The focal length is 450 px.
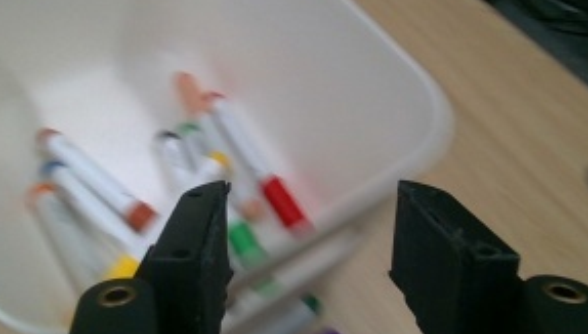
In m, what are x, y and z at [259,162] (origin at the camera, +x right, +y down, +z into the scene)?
(-0.024, -0.003, 0.308)

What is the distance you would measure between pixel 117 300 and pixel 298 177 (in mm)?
244

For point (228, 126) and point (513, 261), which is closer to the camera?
point (513, 261)

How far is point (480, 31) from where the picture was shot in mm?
474

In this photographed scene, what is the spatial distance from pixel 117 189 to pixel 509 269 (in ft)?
0.81

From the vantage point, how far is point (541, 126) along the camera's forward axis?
0.41 m

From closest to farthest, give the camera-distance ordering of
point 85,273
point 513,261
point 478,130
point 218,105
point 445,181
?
point 513,261
point 85,273
point 218,105
point 445,181
point 478,130

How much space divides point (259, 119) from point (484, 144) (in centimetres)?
19.5

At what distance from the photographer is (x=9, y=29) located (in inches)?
11.11

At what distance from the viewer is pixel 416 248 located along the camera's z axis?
0.291 feet

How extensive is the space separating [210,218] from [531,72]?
0.45 meters

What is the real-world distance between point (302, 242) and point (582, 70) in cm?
176.5

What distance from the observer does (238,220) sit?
0.905 feet

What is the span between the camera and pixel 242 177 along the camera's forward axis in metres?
0.30

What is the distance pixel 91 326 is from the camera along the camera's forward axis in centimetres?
5.8

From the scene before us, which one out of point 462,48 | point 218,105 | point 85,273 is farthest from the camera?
point 462,48

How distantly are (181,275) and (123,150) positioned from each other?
0.26 meters

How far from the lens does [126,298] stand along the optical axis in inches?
2.61

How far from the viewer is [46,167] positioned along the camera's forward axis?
0.933 feet

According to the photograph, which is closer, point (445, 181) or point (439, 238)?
point (439, 238)

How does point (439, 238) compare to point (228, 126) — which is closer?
point (439, 238)

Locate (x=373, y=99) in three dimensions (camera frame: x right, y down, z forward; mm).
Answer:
(39, -33, 221)

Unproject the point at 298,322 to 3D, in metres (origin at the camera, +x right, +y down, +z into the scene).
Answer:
(0.002, 0.090, 0.255)
